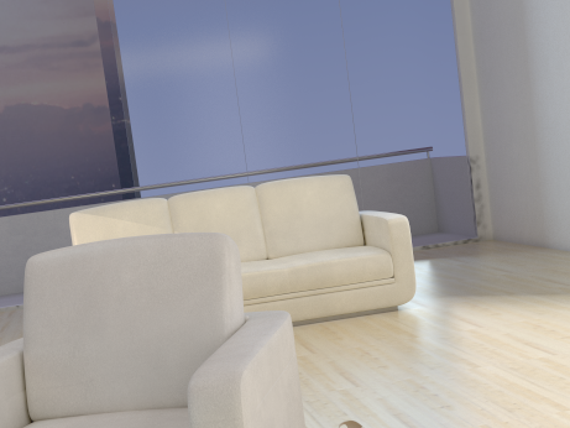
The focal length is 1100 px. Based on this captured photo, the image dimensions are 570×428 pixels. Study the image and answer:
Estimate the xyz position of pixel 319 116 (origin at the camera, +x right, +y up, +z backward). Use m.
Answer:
(0.30, 0.85, -9.76)

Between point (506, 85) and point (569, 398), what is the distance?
5.55 m

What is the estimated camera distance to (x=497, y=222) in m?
9.88

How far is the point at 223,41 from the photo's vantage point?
9.57 m

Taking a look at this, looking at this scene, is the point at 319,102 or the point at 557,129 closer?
the point at 557,129

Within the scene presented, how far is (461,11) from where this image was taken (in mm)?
9920

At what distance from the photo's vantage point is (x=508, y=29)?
359 inches

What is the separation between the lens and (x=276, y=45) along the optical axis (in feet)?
31.7

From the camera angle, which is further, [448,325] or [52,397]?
[448,325]

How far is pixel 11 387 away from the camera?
3.05 meters

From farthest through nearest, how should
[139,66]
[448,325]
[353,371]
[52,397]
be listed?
1. [139,66]
2. [448,325]
3. [353,371]
4. [52,397]

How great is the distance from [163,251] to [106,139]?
44.1ft

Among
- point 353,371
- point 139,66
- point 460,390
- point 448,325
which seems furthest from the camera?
point 139,66

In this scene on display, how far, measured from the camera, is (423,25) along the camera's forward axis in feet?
32.5

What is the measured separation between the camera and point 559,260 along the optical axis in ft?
26.4

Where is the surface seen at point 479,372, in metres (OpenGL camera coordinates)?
(0.83, -0.68, -4.71)

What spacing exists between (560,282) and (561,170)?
1698mm

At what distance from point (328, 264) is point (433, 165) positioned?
3.64m

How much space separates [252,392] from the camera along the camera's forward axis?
8.29ft

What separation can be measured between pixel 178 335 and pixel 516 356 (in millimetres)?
2358

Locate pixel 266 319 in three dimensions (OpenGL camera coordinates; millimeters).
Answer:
(-53, -302, -3124)

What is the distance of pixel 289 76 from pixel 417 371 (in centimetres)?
520
